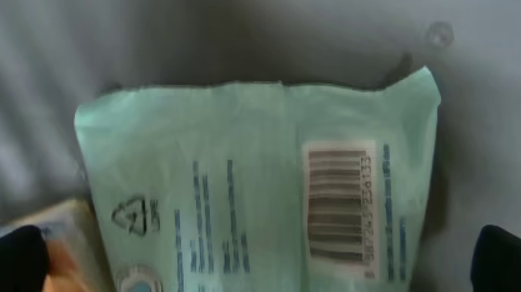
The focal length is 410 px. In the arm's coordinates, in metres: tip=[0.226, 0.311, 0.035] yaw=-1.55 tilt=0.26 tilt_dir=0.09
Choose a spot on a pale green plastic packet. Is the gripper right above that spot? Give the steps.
Pale green plastic packet: pixel (229, 194)
Where the gripper would land: (250, 249)
Error right in the image ≈ -0.006 m
Error up in the image ≈ 0.014 m
Image right, in the arm's axes = (cos(yaw), sin(yaw)) = (cos(-1.55), sin(-1.55)) = (0.021, -1.000)
Image up, in the arm's axes = (-sin(yaw), cos(yaw)) = (1.000, 0.021)
Move = error right · image right + error up · image up = -0.006 · (0.021, -1.000) + 0.014 · (1.000, 0.021) = (0.014, 0.006) m
New position = tip + move = (0.226, 0.311) + (0.014, 0.006) = (0.240, 0.317) m
Length of the move = √(0.014² + 0.006²) = 0.015 m
Lined up (within 0.02 m)? 0.015 < 0.02, so yes
